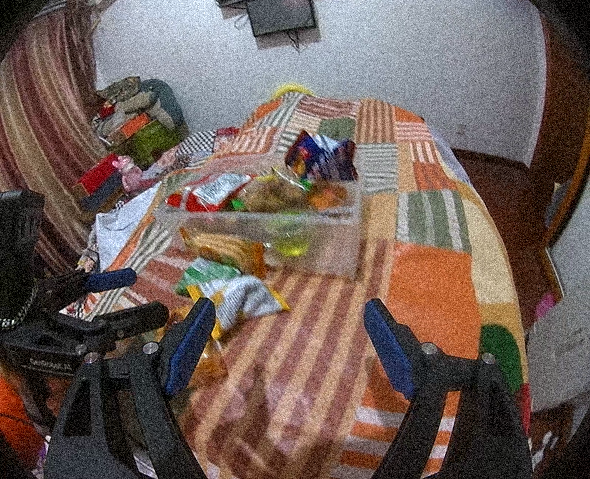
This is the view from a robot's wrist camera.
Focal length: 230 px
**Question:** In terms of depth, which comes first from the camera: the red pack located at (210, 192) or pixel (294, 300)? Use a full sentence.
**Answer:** Comparing the red pack located at (210, 192) and pixel (294, 300), the smaller distance from the camera belongs to pixel (294, 300).

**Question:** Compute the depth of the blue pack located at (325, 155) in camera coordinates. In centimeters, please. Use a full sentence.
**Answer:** In camera coordinates, the blue pack located at (325, 155) has a depth of 24.2 centimeters.

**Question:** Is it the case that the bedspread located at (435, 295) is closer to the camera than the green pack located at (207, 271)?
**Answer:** yes

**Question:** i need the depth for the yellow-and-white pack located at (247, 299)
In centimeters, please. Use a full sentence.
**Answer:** As far as I can tell, the yellow-and-white pack located at (247, 299) is 19.5 centimeters from the camera.

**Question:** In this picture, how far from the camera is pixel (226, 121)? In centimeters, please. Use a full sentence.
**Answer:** The camera sees pixel (226, 121) at a depth of 152.1 centimeters.

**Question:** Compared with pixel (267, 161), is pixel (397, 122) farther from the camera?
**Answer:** yes

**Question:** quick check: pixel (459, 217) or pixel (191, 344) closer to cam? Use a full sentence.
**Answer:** Between pixel (459, 217) and pixel (191, 344), the one more in the foreground is pixel (191, 344).

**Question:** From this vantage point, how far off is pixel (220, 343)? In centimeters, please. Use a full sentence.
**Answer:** The distance between the lens and pixel (220, 343) is 18.3 centimeters.

